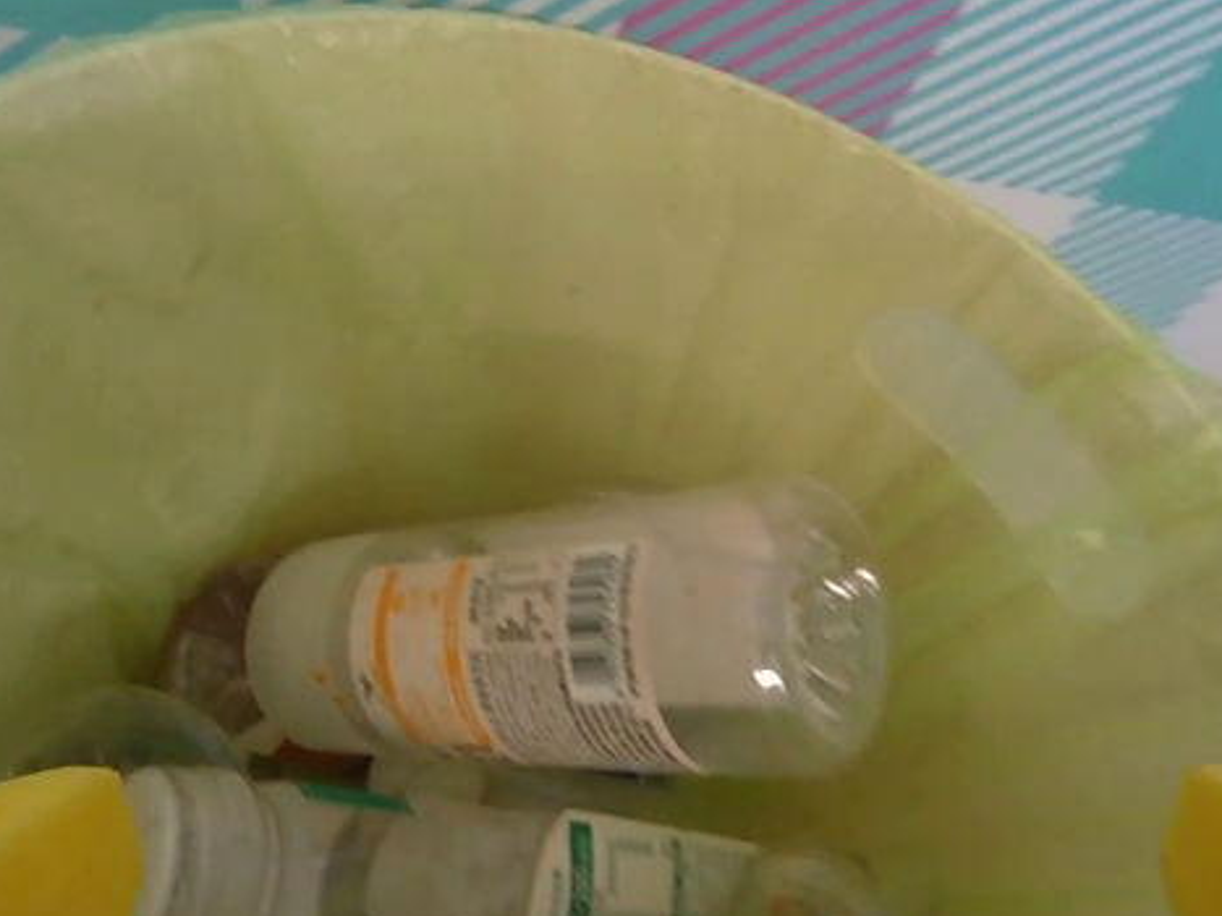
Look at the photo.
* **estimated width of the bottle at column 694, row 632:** 0.053 metres
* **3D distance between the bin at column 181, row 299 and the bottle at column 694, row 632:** 0.124 metres
